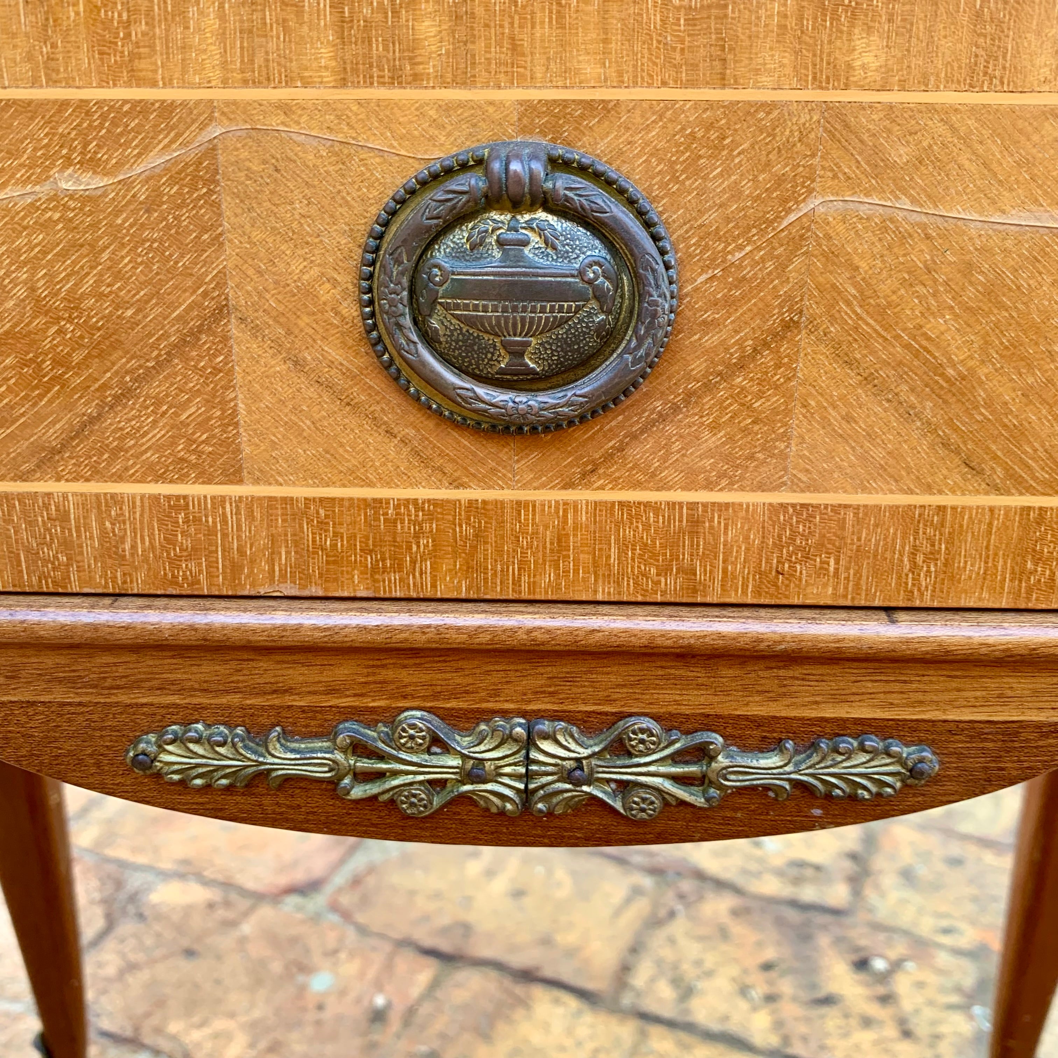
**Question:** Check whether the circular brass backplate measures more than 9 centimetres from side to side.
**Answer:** No.

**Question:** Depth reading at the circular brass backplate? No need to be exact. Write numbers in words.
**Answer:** Twenty-nine centimetres.

